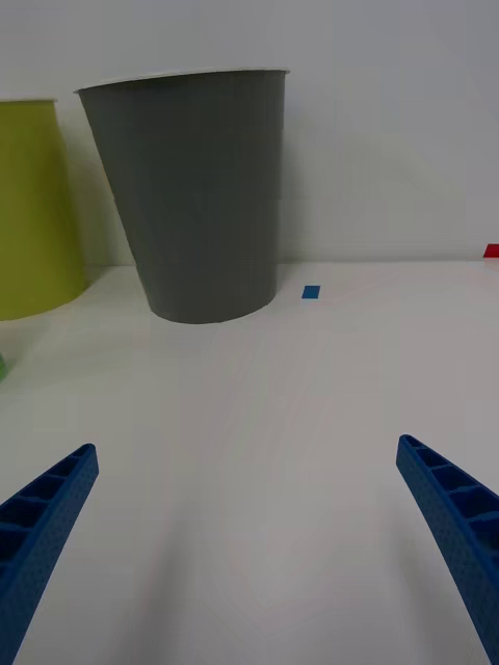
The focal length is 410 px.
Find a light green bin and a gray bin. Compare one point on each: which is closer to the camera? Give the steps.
Light green bin: at (35, 209), depth ≈ 45.5 cm
Gray bin: at (198, 197), depth ≈ 36.8 cm
Depths: 36.8 < 45.5
Closer to the camera: gray bin
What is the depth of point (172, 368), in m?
0.37
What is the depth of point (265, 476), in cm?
25.4
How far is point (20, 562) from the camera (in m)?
0.10
